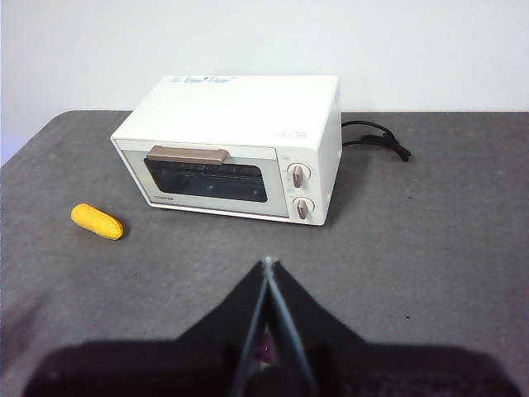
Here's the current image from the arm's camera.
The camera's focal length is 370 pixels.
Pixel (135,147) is 0.179 m above the table.
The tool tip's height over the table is 0.430 m.
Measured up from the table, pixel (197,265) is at 0.000 m.
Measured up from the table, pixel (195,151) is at 0.190 m.
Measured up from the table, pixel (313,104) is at 0.204 m.
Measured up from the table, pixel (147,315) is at 0.000 m.
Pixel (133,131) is 0.203 m above the table.
